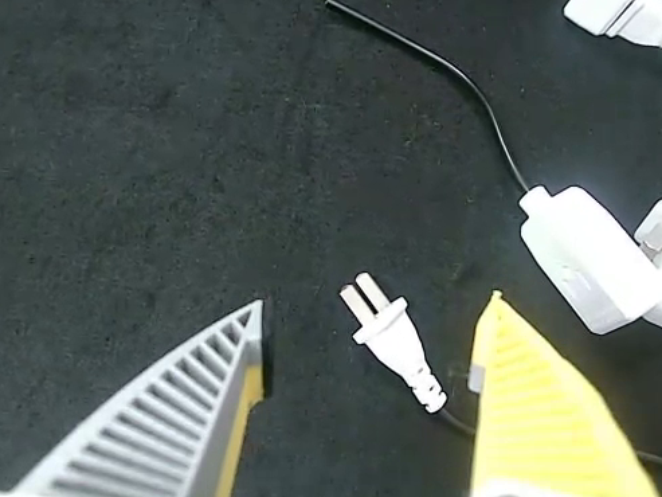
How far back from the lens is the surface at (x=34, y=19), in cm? 26.0 cm.
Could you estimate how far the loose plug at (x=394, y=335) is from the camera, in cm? 22.1 cm.
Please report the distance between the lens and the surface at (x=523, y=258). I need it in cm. 24.4 cm.
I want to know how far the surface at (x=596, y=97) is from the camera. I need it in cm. 27.0 cm.
